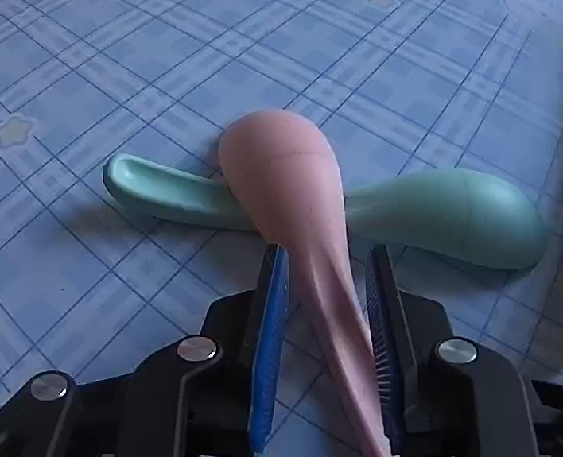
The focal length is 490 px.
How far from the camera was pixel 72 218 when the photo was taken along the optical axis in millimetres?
154

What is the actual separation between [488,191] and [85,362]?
0.433ft

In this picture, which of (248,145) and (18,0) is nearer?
(248,145)

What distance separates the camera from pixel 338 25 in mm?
219

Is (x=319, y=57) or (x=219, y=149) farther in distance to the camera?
(x=319, y=57)

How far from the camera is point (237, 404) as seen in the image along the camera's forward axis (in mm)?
75

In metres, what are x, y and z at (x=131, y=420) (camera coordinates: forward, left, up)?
(0.066, 0.022, -0.029)

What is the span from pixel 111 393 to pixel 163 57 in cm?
15.9

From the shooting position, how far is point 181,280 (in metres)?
0.15

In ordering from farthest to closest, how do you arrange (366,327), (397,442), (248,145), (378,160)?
(378,160) > (248,145) > (366,327) > (397,442)

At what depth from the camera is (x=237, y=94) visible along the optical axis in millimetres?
189

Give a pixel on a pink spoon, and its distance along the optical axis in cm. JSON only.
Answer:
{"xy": [304, 193], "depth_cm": 14.2}

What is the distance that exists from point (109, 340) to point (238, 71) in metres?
0.12

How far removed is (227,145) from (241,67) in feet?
0.18

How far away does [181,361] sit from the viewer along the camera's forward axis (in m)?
0.08

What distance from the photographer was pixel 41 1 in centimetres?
22.0

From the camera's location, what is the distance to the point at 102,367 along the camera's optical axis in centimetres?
12.9

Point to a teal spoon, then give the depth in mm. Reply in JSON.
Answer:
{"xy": [439, 215], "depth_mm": 144}

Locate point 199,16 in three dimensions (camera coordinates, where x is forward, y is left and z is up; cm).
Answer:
(21.6, 4.1, 10.0)
